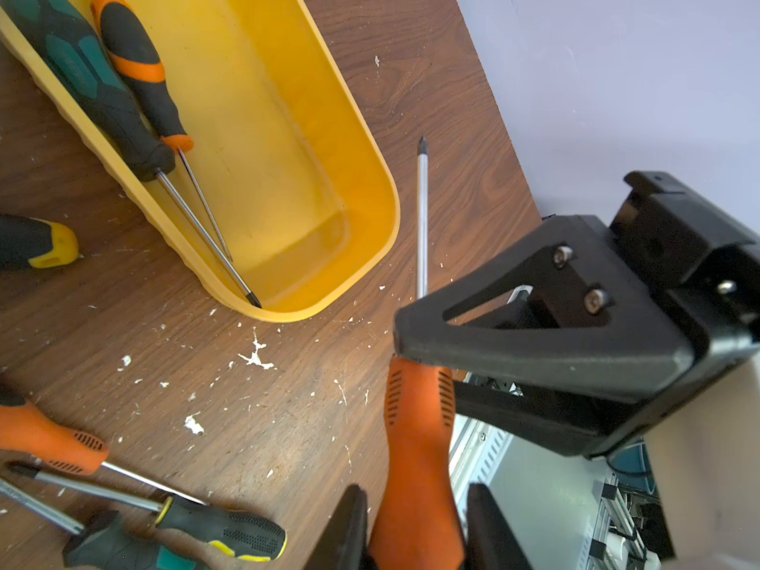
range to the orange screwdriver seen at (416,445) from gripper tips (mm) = 22
